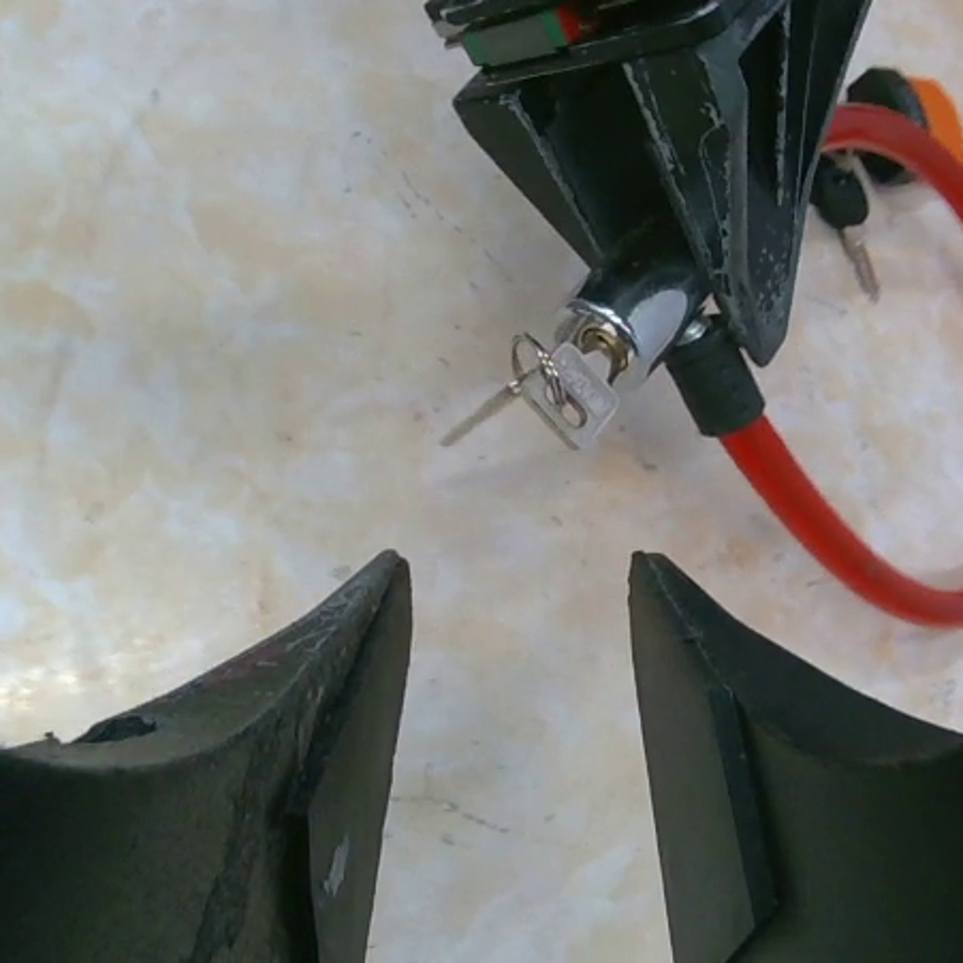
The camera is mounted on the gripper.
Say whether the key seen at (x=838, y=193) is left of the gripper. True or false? False
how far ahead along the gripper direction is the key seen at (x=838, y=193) About 20.6 centimeters
